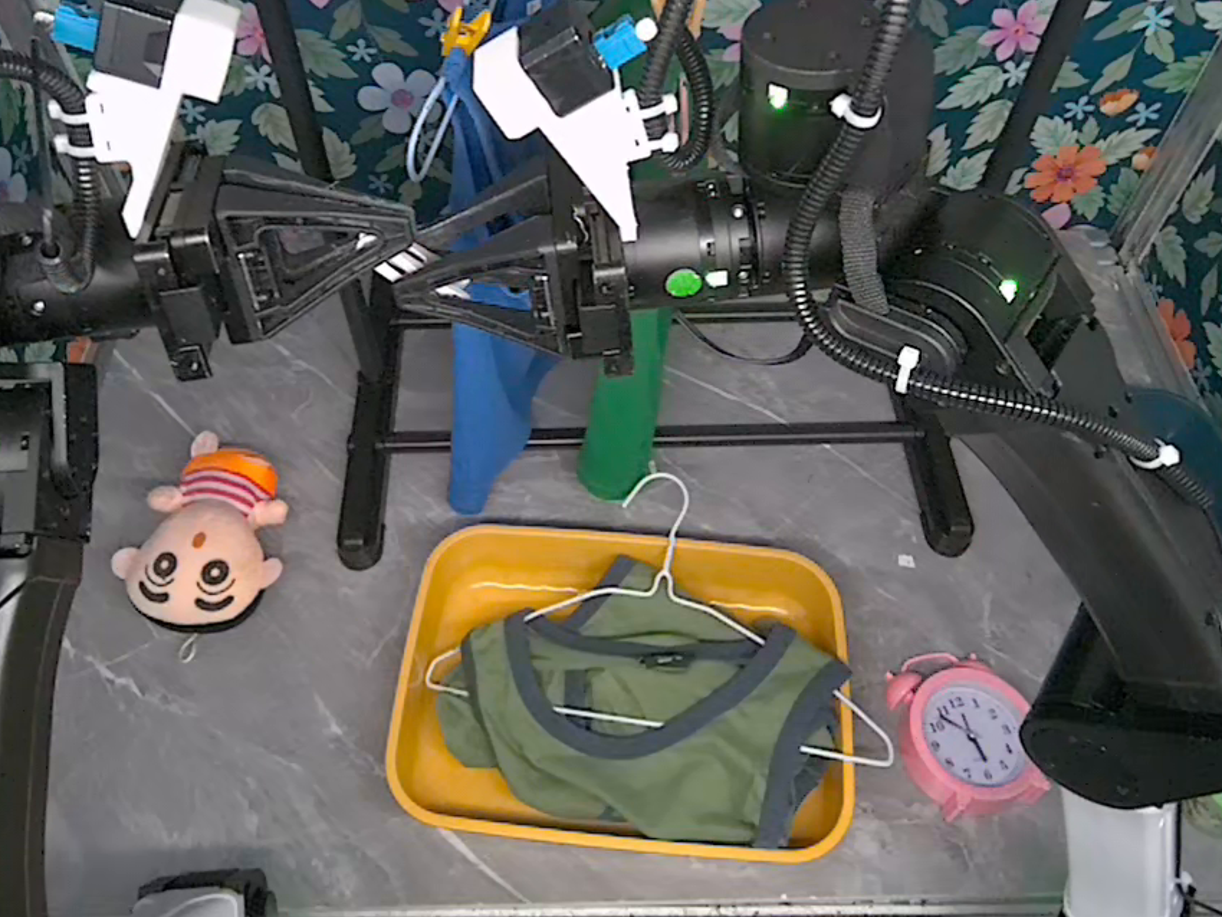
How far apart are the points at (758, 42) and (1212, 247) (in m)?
0.964
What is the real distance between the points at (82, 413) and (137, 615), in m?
0.517
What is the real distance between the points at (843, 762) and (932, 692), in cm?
12.3
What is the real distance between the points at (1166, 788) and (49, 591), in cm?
49.4
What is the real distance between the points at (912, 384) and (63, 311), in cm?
34.0
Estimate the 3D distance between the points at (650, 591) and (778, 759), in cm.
16.6
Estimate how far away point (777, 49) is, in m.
0.391
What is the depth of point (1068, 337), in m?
0.420
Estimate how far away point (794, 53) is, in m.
0.389
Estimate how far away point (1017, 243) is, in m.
0.416
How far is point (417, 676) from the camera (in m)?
0.877
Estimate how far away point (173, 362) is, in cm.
42.0
